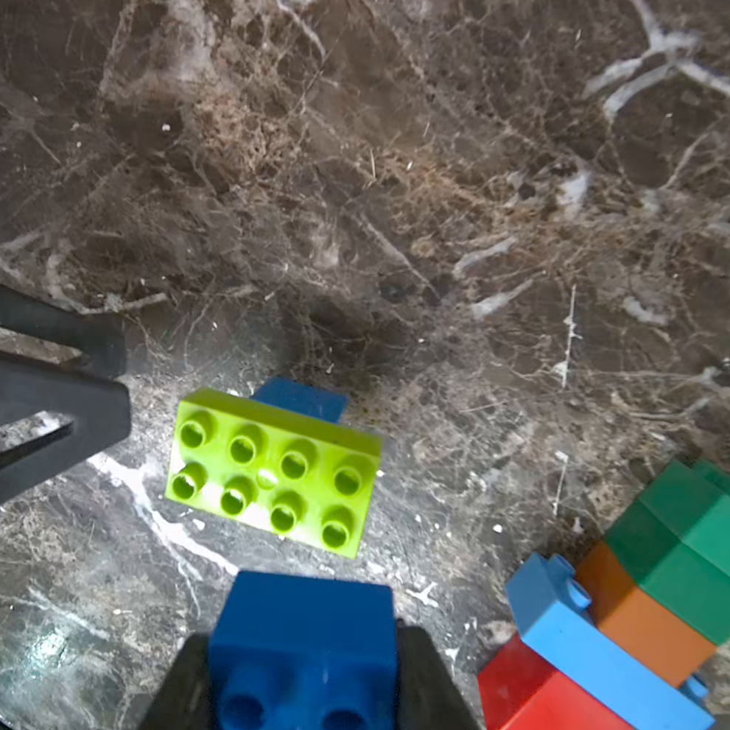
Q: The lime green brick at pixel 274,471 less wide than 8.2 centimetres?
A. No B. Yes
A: B
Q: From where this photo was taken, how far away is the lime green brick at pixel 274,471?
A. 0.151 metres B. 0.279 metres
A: A
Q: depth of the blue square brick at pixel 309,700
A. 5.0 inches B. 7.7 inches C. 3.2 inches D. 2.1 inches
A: C
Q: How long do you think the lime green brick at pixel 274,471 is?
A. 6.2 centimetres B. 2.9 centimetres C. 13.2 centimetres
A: A
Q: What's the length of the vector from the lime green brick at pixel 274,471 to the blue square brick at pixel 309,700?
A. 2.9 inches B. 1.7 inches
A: A
